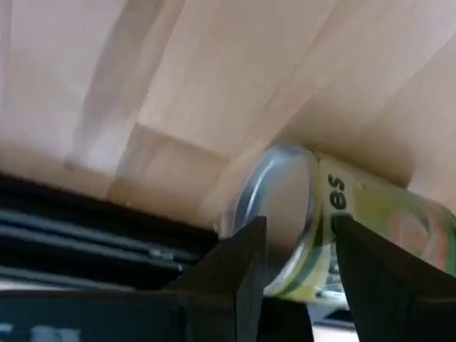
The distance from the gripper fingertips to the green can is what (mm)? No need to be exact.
Around 23 millimeters

